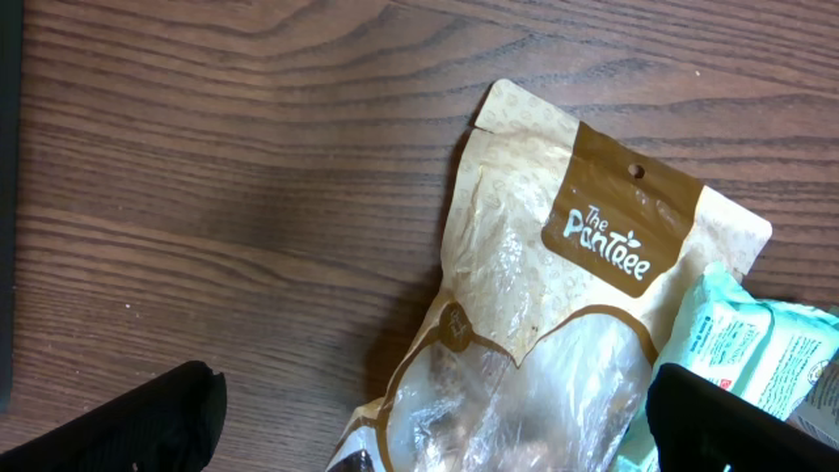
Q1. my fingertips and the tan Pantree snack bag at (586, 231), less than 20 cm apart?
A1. Yes.

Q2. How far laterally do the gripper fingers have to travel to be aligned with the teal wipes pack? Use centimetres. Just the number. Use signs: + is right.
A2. 14.6

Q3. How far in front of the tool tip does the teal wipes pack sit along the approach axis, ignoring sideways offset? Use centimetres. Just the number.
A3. 7.3

